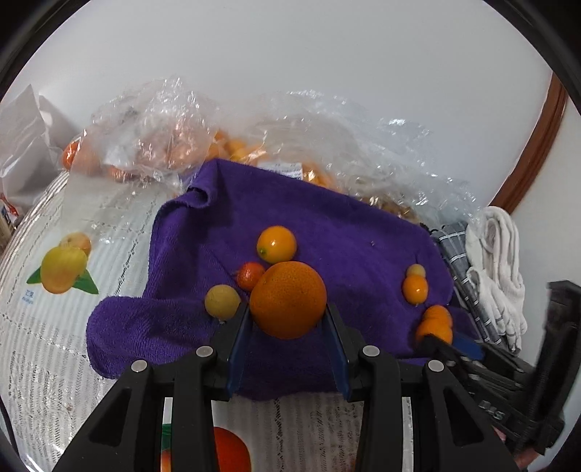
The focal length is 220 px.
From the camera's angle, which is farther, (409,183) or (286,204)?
(409,183)

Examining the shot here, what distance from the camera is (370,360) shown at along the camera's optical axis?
6.9 cm

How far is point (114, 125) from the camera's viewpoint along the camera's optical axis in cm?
16.2

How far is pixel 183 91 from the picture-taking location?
193mm

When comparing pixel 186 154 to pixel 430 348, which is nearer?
pixel 430 348

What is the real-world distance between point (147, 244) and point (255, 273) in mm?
102

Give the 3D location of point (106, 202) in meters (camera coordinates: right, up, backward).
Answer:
(-0.190, 0.052, -0.175)

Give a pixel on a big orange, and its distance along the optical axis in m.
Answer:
(288,300), 0.100 m

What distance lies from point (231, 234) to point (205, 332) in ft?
0.333

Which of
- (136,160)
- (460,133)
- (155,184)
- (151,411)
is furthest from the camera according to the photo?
(460,133)

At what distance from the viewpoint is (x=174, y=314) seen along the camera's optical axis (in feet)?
0.373

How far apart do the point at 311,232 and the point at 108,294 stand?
0.685ft

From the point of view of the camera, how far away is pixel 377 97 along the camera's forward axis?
27.6cm

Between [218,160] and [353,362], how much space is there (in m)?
0.229

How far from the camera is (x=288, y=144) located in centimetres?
25.9

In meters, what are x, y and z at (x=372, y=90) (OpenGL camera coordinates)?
(0.136, 0.256, -0.269)

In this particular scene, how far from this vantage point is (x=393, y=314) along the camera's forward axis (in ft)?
0.688

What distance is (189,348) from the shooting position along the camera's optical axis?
0.104 meters
